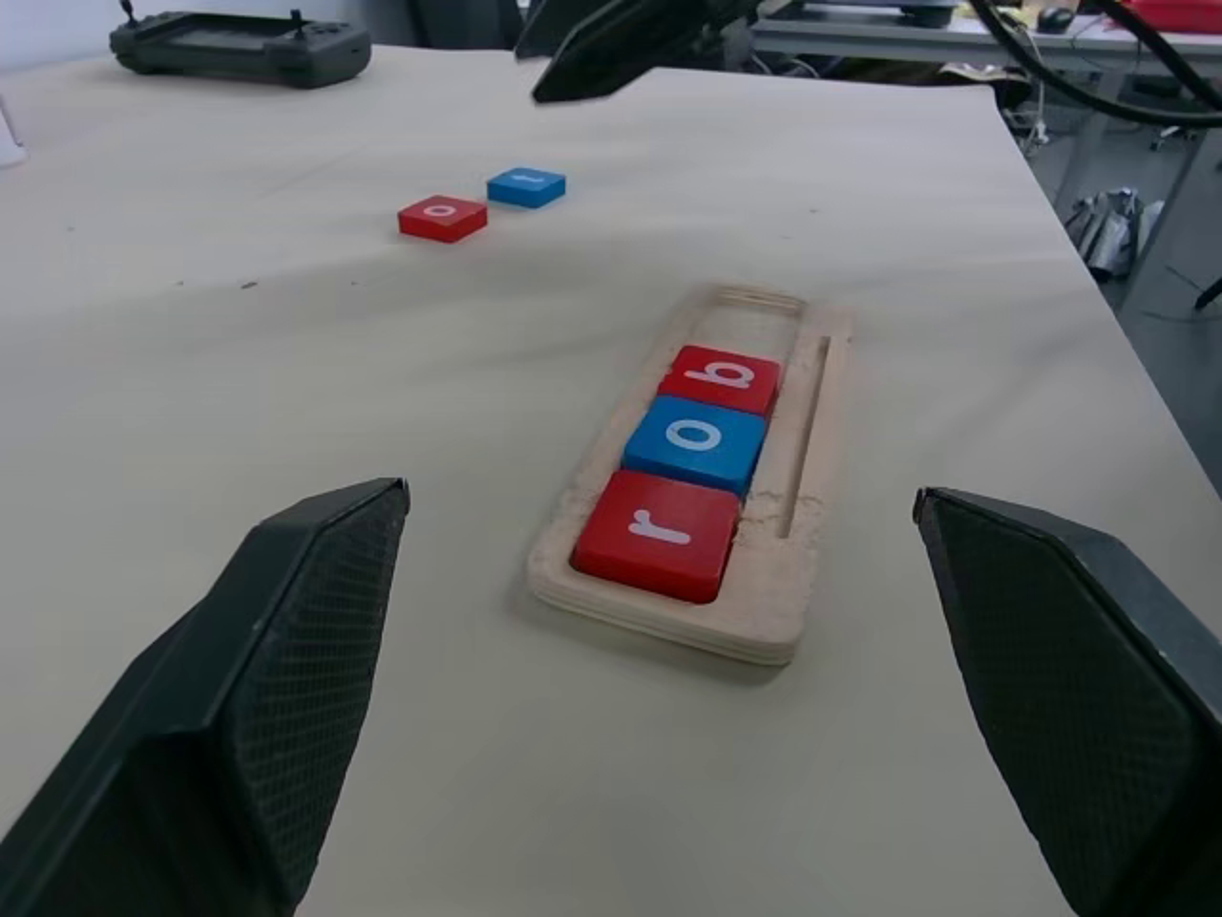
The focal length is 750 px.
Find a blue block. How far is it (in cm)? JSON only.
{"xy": [690, 440], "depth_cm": 19.0}
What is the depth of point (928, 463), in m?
0.210
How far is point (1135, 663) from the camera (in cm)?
6.2
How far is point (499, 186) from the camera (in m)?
0.359
